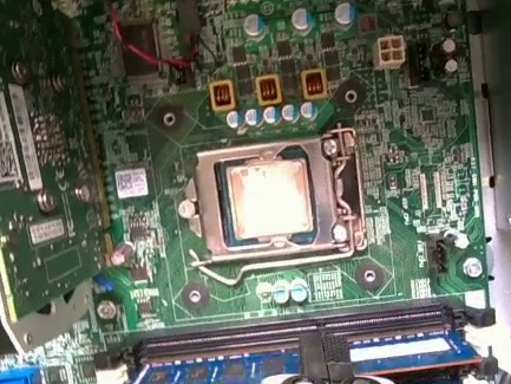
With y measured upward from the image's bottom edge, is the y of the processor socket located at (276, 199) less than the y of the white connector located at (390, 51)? yes
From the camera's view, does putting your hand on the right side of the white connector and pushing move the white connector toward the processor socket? yes
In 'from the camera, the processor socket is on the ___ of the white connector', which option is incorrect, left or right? right
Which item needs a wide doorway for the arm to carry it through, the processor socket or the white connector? the processor socket
